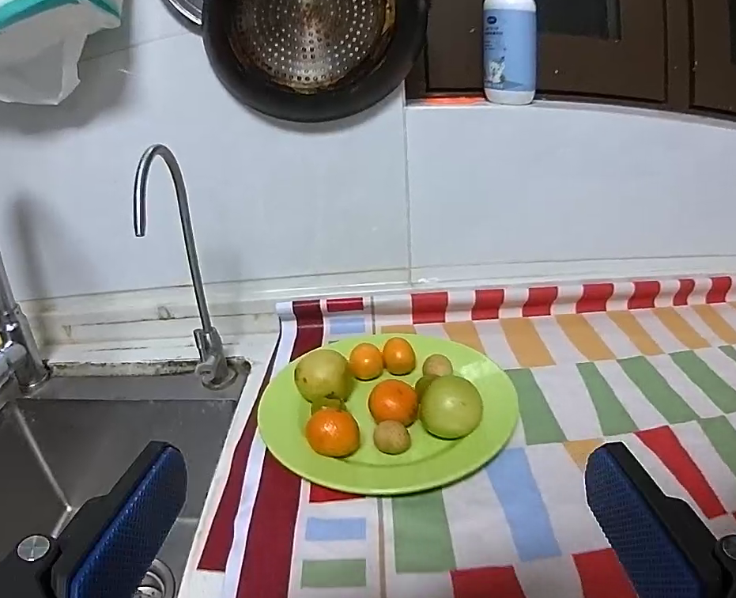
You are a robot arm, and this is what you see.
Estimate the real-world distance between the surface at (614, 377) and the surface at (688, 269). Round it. 26cm
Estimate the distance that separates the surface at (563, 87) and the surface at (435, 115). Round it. 19cm
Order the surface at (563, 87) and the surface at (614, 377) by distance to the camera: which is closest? the surface at (614, 377)
